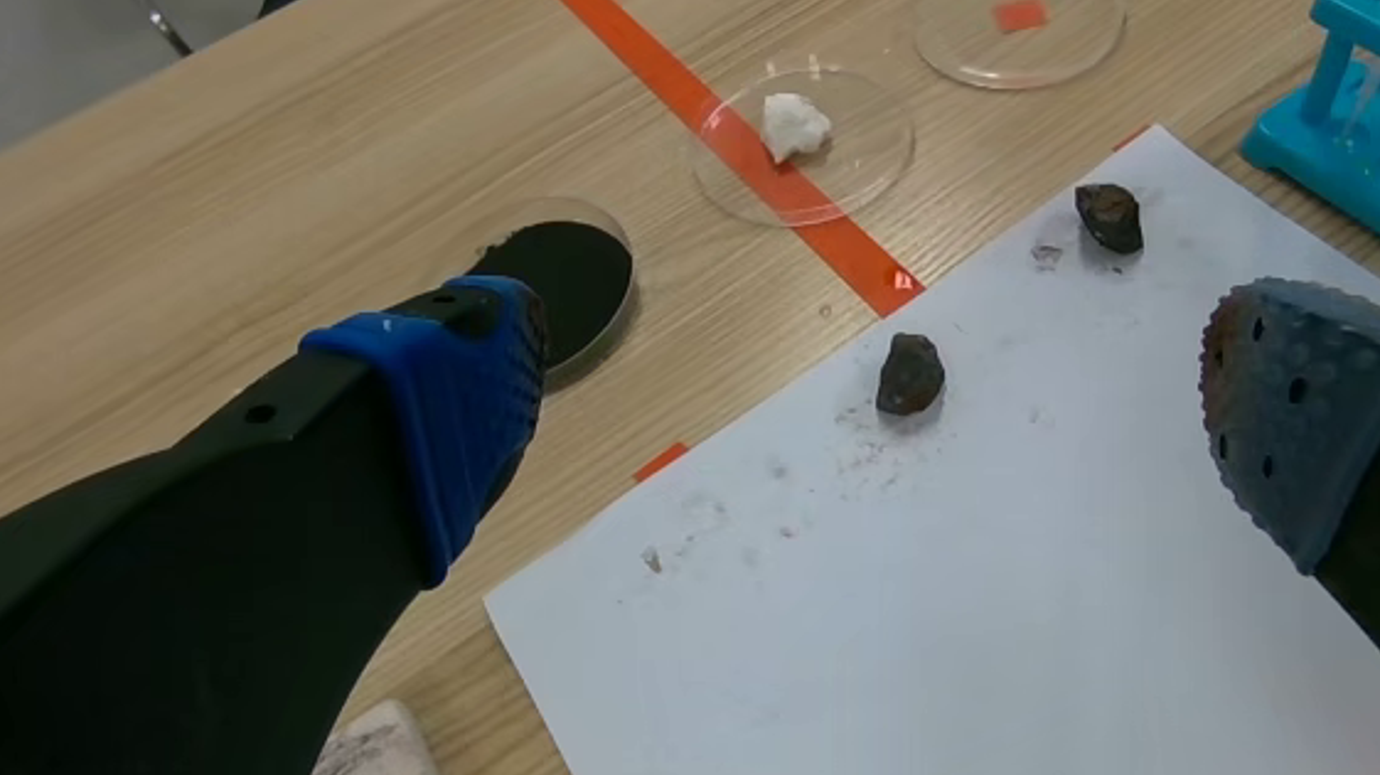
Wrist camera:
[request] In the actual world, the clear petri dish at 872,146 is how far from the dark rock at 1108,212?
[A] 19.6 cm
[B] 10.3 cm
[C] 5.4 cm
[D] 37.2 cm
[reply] [B] 10.3 cm
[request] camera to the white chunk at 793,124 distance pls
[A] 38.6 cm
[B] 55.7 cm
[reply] [A] 38.6 cm
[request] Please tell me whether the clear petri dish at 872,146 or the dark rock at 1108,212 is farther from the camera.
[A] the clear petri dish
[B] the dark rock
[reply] [A] the clear petri dish
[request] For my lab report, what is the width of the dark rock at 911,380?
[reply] 1.9 cm.
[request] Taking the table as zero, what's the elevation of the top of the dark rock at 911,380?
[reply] 1.7 cm.
